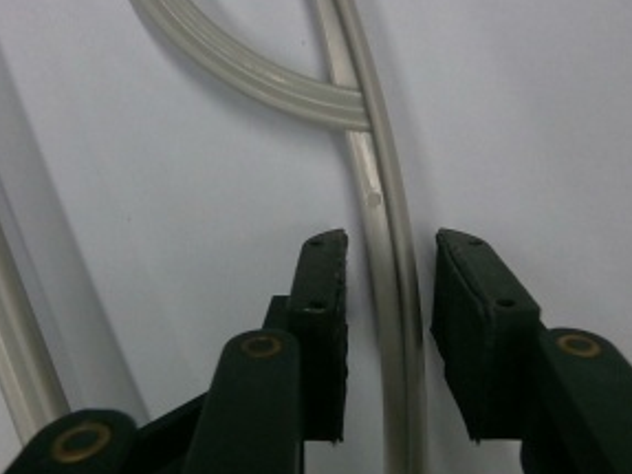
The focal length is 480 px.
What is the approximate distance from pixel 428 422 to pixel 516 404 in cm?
2.6

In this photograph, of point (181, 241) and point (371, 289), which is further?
point (181, 241)

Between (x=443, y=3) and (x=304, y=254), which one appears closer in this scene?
(x=304, y=254)

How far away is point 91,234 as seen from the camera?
0.117 metres

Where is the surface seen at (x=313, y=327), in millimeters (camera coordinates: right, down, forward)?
(0, 13, 70)

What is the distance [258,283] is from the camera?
0.369 ft

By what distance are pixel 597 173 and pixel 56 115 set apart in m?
0.130

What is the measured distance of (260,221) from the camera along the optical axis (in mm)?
114

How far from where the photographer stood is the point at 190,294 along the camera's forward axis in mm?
113

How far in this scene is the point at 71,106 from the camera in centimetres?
12.0

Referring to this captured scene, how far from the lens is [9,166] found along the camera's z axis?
11.6 cm

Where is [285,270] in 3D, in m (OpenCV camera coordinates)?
(-0.007, 0.008, 0.111)

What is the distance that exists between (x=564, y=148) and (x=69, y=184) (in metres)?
0.118

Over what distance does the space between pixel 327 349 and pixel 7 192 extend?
83mm

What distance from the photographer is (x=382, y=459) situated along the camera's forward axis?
0.091 m

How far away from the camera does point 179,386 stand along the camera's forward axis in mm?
110
